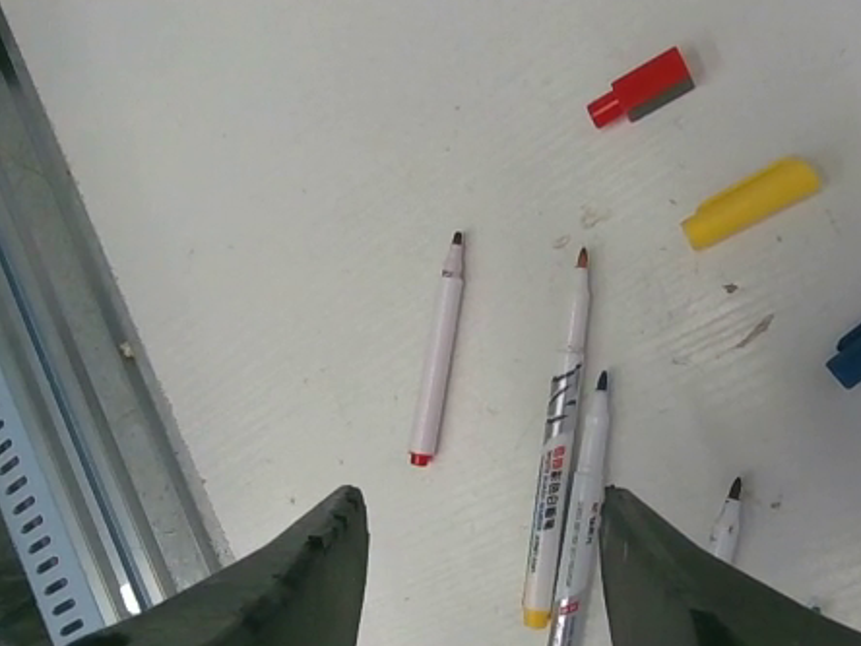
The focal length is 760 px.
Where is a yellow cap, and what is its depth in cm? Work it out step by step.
Position in the image: (792, 177)
Endpoints: (687, 232), (813, 169)
Size in the image = sqrt((813 - 687)**2 + (232 - 169)**2) = 141 px
Physical size ~ 4.1 cm
Distance = focal length * physical size / size in the image = 760 * 4.1 / 141 = 22.1 cm
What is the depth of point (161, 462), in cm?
34.3
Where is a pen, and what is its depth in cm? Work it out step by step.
Position in the image: (563, 388)
Endpoints: (534, 628), (584, 249)
Size in the image = sqrt((584 - 534)**2 + (628 - 249)**2) = 382 px
Physical size ~ 13.7 cm
Distance = focal length * physical size / size in the image = 760 * 13.7 / 382 = 27.3 cm
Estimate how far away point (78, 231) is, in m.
0.353
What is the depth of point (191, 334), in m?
0.329
